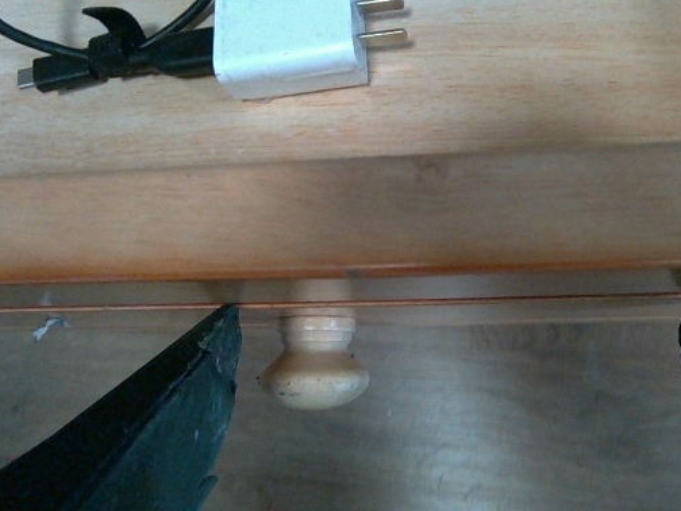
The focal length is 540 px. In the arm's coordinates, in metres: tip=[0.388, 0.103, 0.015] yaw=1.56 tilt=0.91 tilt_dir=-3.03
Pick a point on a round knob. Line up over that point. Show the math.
Round knob: at (315, 364)
Going straight down, the gripper lands at: (447, 313)
Error right in the picture ≈ -0.024 m
Error up in the picture ≈ -0.009 m
Picture right, in the arm's axes = (cos(yaw), sin(yaw)) = (cos(1.56), sin(1.56)) = (0.011, 1.000)
Picture up, in the arm's axes = (-sin(yaw), cos(yaw)) = (-1.000, 0.011)
Move = error right · picture right + error up · picture up = -0.024 · (0.011, 1.000) + (-0.009) · (-1.000, 0.011) = (0.009, -0.024) m
New position = tip + move = (0.388, 0.103) + (0.009, -0.024) = (0.397, 0.079) m
Distance to move = √(0.009² + (-0.024)²) = 0.026 m
Lined up before the move (within 0.02 m)? 0.026 ≥ 0.02, so no
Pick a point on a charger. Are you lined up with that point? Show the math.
Charger: at (288, 34)
Going straight down, the gripper lands at: (447, 313)
Error right in the picture ≈ -0.042 m
Error up in the picture ≈ 0.077 m
Picture right, in the arm's axes = (cos(yaw), sin(yaw)) = (cos(1.56), sin(1.56)) = (0.011, 1.000)
Picture up, in the arm's axes = (-sin(yaw), cos(yaw)) = (-1.000, 0.011)
Move = error right · picture right + error up · picture up = -0.042 · (0.011, 1.000) + 0.077 · (-1.000, 0.011) = (-0.077, -0.041) m
New position = tip + move = (0.388, 0.103) + (-0.077, -0.041) = (0.311, 0.062) m
Distance to move = √((-0.077)² + (-0.041)²) = 0.087 m
Lined up (within 0.02 m)? 0.087 ≥ 0.02, so no
